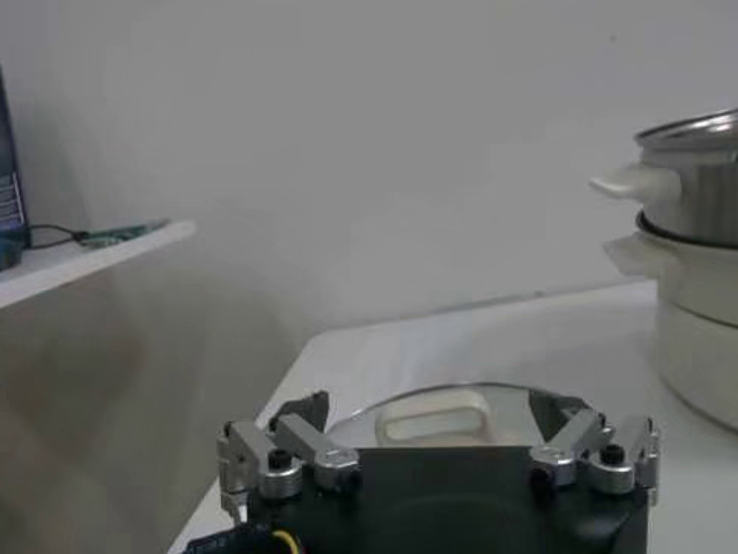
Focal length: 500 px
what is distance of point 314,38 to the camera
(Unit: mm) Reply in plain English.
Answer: From the lens, point 314,38 is about 693 millimetres away.
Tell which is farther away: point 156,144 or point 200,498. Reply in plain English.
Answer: Of point 156,144 and point 200,498, the camera is farther from point 200,498.
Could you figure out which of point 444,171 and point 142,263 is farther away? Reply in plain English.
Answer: Of point 444,171 and point 142,263, the more remote from the camera is point 142,263.
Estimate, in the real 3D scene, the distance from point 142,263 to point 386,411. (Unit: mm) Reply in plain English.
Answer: The distance from point 142,263 to point 386,411 is 594 millimetres.
